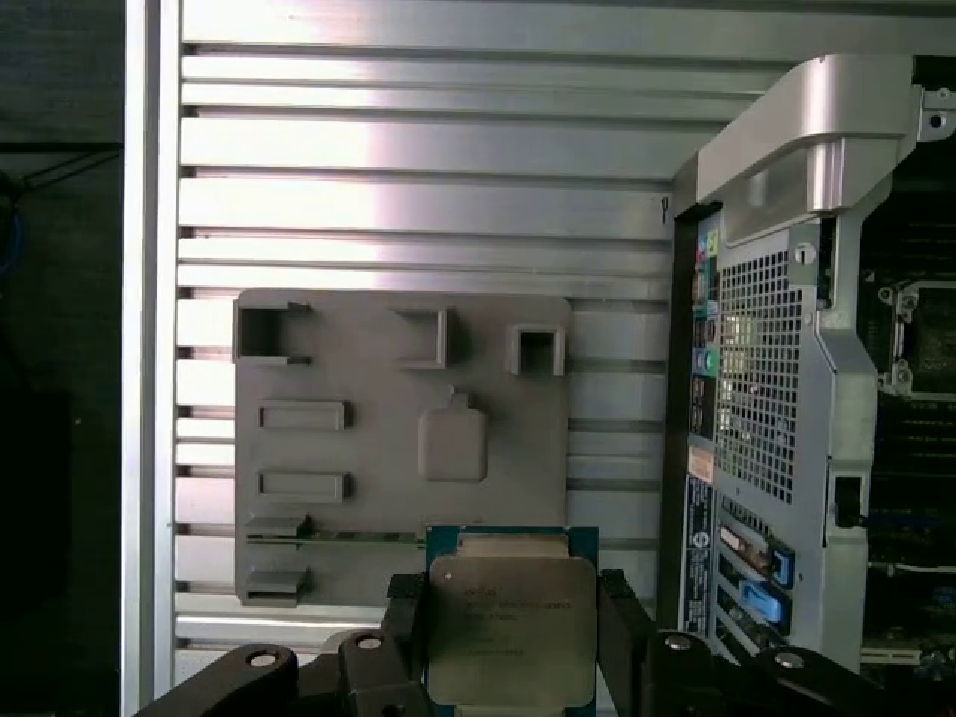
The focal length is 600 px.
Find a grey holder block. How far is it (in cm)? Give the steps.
Pixel: (453, 432)
Edge pixels: (418, 436), (487, 436)
Span in pixels = 487 - 418 = 69 px
True span ~ 2.9 cm
Distance from the camera = focal length * true span / span in pixels = 600 * 2.9 / 69 = 25.2 cm
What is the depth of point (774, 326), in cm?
27.0
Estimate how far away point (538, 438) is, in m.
0.39
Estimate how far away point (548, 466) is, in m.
0.39
